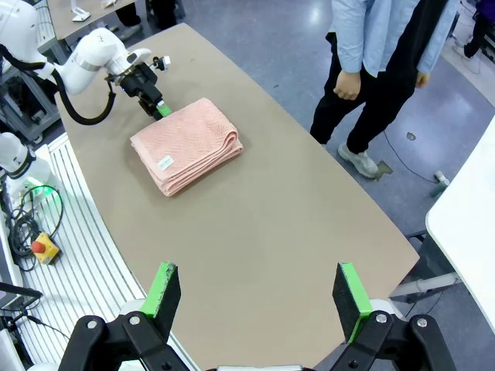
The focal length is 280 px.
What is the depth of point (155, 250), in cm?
63.5
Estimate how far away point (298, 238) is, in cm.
65.3
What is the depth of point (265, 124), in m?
0.78
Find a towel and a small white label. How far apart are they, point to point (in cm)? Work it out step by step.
Towel: at (191, 141), depth ≈ 69.5 cm
Small white label: at (167, 161), depth ≈ 66.8 cm
Offset across the image ≈ 7.8 cm
Depth offset = 69.5 - 66.8 = 2.7 cm
Straight-line distance = sqrt(offset across the image^2 + depth offset^2) = sqrt(7.8^2 + 2.7^2) = 8.3 cm
